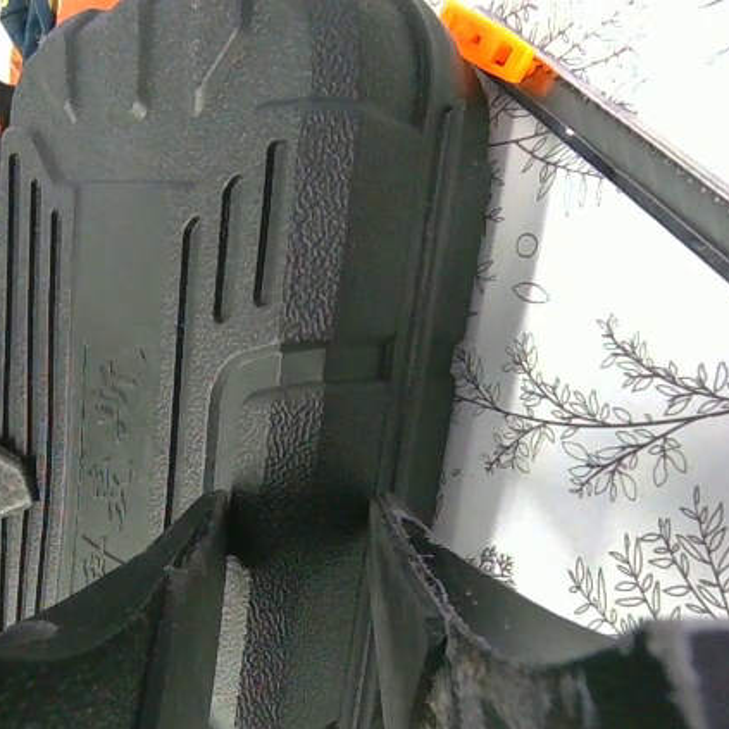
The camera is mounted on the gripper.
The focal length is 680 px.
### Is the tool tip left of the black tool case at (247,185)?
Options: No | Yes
No

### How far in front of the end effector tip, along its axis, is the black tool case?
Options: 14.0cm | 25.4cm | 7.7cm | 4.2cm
4.2cm

